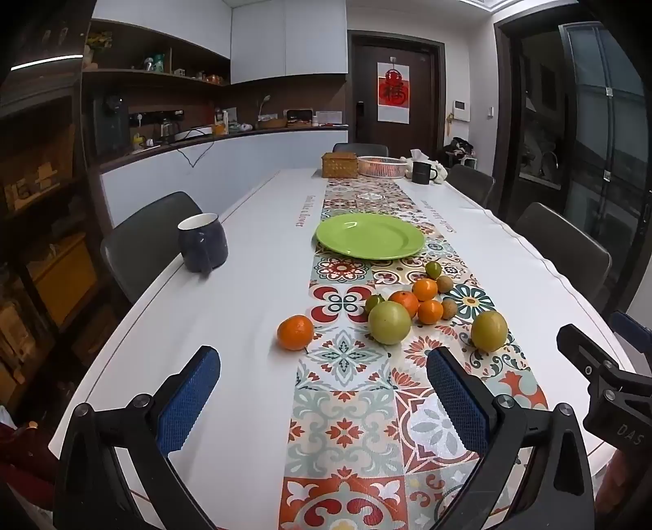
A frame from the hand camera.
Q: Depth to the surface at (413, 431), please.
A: The estimated depth of the surface at (413, 431) from the camera is 187 mm.
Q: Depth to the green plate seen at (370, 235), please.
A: The estimated depth of the green plate seen at (370, 235) from the camera is 517 mm.
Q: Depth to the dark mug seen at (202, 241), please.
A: The estimated depth of the dark mug seen at (202, 241) from the camera is 368 mm.
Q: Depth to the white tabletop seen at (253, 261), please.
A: The estimated depth of the white tabletop seen at (253, 261) from the camera is 447 mm.
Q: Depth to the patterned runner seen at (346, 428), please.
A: The estimated depth of the patterned runner seen at (346, 428) from the camera is 196 mm.
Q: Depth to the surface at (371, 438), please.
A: The estimated depth of the surface at (371, 438) from the camera is 185 mm.
